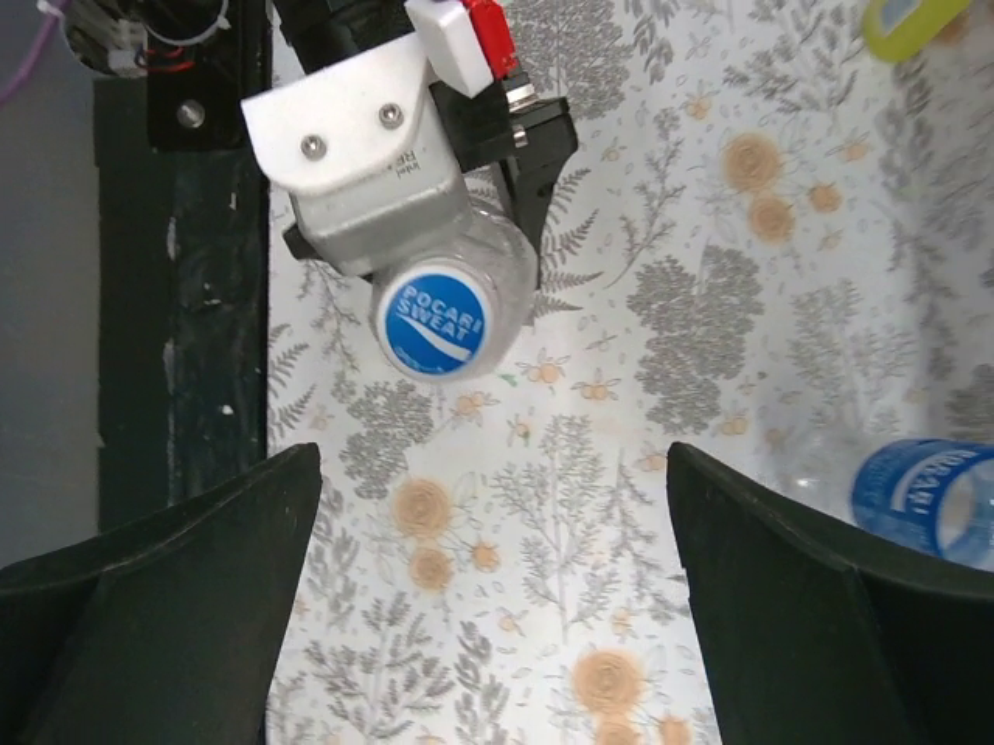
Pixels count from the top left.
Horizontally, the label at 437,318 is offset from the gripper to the left.
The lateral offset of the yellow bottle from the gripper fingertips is 10 in right.
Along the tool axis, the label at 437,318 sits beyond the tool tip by 1 in.
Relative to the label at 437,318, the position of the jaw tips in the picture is lower.
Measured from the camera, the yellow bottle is 15 in away.
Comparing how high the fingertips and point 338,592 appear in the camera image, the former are higher.
